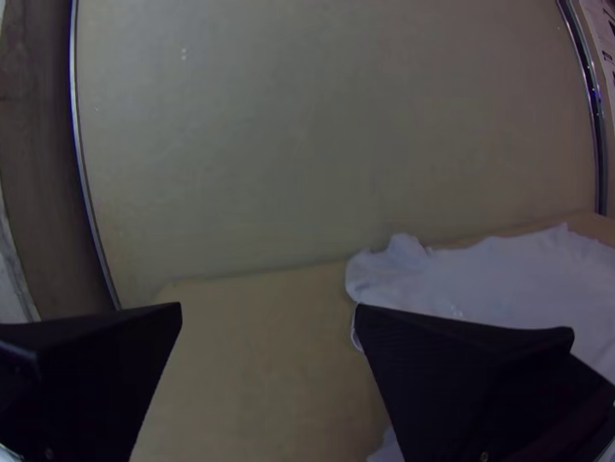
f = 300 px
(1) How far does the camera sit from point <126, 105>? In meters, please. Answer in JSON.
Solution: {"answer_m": 0.486}
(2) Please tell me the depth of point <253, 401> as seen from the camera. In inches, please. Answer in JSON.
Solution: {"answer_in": 9.3}
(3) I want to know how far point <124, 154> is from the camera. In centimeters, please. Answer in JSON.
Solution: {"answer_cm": 51.0}
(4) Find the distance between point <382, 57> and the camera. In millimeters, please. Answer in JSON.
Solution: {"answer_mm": 515}
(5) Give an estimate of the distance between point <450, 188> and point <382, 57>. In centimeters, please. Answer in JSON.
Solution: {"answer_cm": 30.8}
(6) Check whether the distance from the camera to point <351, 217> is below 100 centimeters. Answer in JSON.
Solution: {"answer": true}
